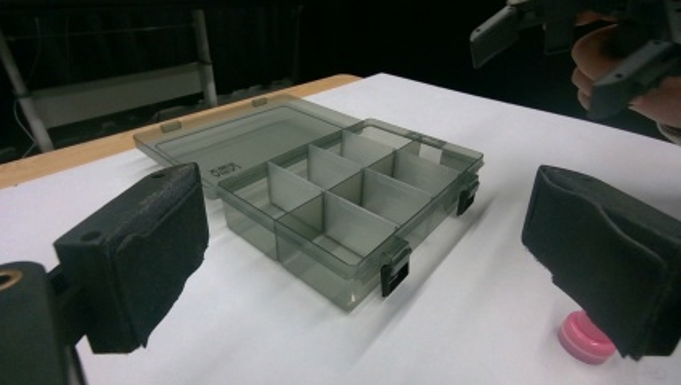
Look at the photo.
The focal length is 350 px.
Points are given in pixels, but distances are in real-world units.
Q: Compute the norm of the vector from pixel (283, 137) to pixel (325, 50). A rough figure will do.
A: approx. 125cm
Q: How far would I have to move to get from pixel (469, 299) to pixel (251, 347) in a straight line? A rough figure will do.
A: approx. 14cm
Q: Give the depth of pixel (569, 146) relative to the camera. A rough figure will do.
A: approx. 45cm
